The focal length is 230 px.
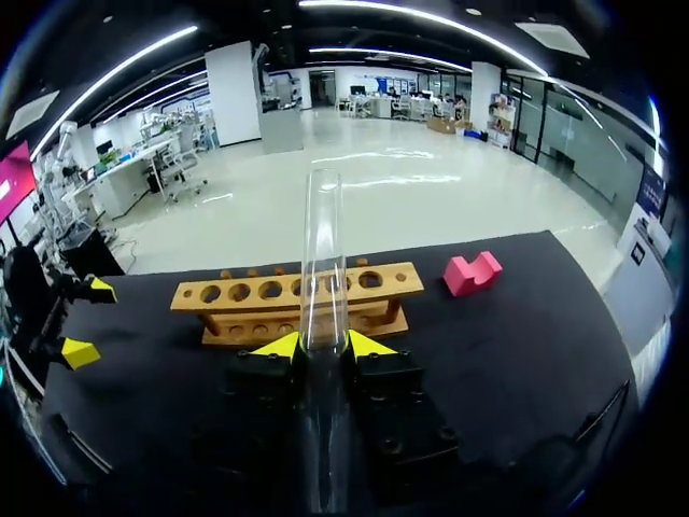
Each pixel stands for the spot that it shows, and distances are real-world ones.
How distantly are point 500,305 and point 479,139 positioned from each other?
6.465 meters

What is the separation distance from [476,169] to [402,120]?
353.9 centimetres

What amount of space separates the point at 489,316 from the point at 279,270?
0.908 ft

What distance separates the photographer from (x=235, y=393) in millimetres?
69

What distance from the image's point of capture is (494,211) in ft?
6.630

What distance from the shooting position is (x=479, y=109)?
4.298 m

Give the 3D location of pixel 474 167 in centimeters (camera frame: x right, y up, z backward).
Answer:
(235.1, 136.4, -300.3)

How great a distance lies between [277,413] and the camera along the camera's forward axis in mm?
62

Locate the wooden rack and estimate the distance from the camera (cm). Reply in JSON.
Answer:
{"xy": [292, 296], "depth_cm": 18.7}

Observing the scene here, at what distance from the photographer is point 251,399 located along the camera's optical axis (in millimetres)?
67

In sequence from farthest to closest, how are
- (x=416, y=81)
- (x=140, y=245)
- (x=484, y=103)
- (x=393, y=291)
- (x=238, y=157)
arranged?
(x=416, y=81), (x=484, y=103), (x=238, y=157), (x=140, y=245), (x=393, y=291)

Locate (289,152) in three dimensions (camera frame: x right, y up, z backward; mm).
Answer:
(-674, 1605, -3430)

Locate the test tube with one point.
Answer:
(323,259)

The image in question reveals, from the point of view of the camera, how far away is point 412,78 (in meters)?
5.206

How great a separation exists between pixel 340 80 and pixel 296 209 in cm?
555.2

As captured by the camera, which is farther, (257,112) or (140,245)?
(257,112)

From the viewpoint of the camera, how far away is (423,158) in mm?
3131

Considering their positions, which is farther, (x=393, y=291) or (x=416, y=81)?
(x=416, y=81)

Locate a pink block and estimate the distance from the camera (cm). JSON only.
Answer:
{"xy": [473, 271], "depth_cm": 25.8}

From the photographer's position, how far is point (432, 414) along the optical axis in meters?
0.059
